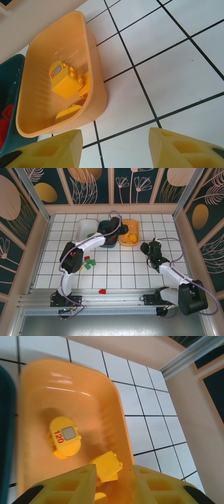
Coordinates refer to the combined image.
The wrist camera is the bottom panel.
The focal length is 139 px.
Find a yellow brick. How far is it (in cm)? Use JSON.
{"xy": [106, 466], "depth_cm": 19.7}
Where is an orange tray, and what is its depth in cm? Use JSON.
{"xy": [35, 388], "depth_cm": 22.9}
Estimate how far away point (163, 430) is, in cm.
43.1
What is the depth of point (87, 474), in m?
0.076
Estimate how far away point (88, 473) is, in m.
0.077
